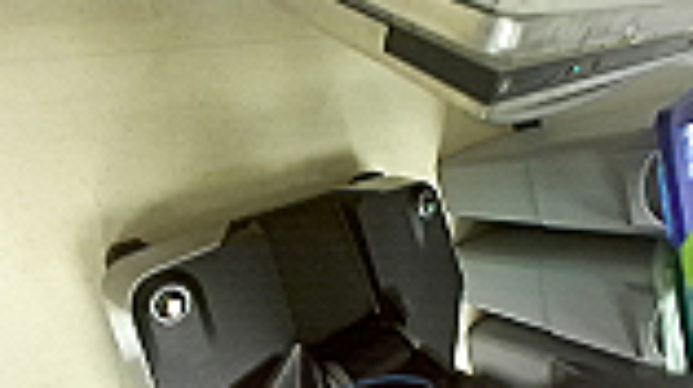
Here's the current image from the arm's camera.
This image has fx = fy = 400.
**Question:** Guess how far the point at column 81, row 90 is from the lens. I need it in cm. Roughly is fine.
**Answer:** About 77 centimeters

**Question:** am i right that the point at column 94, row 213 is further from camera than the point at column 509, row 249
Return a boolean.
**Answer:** False

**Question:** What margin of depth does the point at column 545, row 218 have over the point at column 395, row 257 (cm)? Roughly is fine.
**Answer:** About 19 centimeters

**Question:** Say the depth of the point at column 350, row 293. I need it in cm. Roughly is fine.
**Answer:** About 78 centimeters

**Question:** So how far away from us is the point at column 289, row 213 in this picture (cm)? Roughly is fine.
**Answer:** About 75 centimeters

